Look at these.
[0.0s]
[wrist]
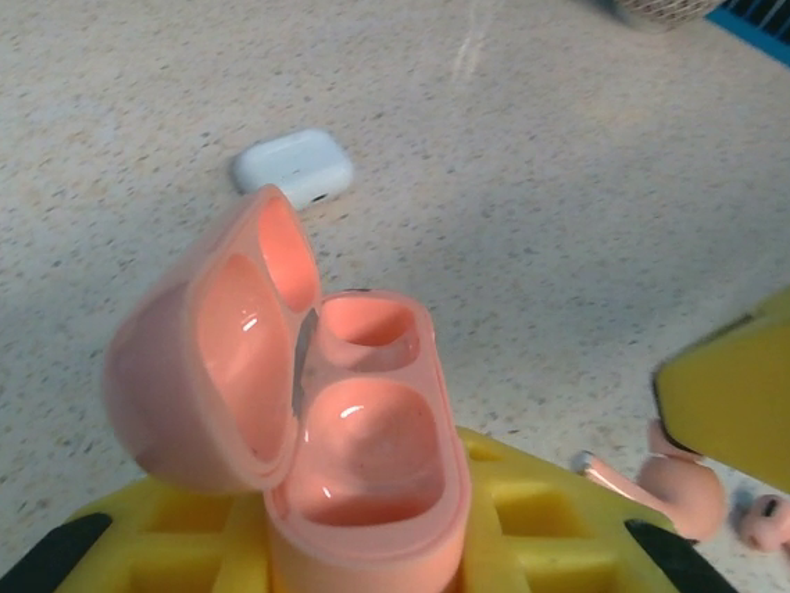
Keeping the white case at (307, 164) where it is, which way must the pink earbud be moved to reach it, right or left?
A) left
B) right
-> A
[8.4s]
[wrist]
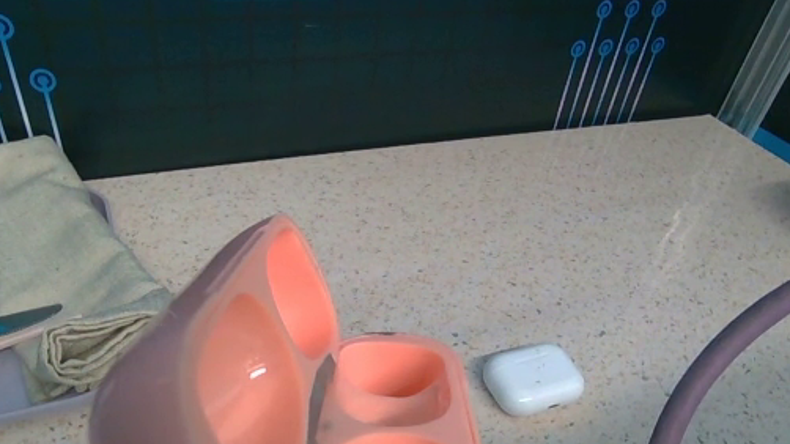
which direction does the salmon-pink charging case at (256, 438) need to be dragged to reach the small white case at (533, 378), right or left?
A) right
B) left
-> A
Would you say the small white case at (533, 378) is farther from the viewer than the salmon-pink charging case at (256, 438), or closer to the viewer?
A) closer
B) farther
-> B
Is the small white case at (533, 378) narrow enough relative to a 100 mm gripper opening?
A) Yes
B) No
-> A
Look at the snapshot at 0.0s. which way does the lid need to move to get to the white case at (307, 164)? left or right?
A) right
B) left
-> B
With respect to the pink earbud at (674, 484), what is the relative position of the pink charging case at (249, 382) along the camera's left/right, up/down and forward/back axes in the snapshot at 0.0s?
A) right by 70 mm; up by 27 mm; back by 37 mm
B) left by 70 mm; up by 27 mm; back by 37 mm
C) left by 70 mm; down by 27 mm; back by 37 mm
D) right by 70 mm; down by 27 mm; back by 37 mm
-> B
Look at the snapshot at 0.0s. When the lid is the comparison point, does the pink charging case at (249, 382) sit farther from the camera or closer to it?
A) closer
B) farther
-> A
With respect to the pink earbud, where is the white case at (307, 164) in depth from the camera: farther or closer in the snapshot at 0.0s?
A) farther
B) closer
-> A
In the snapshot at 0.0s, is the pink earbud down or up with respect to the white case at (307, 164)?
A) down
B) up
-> A
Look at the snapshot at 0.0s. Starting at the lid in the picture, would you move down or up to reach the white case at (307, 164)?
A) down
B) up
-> B
